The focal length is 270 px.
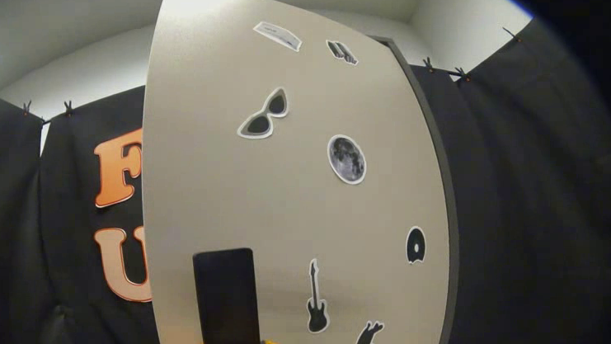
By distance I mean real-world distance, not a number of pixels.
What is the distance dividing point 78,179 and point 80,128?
29.4 cm

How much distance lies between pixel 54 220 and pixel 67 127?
0.516 m

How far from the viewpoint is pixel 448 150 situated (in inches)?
38.23

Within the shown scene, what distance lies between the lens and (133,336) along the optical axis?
24.16 inches

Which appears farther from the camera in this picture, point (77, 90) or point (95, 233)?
point (77, 90)

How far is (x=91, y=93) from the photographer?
107.5 centimetres

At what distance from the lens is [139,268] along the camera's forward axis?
27.29 inches

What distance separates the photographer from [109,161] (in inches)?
32.27

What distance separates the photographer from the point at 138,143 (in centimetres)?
85.0

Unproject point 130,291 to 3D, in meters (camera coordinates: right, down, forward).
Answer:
(-0.567, 0.435, 0.665)

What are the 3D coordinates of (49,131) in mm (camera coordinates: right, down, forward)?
(-1135, -319, 835)

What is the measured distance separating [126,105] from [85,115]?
0.232 meters

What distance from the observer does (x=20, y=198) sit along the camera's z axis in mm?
585

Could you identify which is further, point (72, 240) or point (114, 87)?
point (114, 87)

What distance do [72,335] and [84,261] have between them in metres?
0.348

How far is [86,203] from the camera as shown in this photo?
752mm

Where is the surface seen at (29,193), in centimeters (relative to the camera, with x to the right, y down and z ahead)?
(-105.5, 1.1, 64.4)

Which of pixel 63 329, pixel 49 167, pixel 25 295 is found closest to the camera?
pixel 25 295

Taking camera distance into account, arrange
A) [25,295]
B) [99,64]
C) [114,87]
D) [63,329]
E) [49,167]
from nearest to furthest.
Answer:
[25,295] → [63,329] → [49,167] → [114,87] → [99,64]

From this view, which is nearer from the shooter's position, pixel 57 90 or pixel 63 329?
pixel 63 329

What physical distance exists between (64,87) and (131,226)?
1.392 meters

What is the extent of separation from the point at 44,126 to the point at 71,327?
42.98 inches

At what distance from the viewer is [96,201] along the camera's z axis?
0.759 m
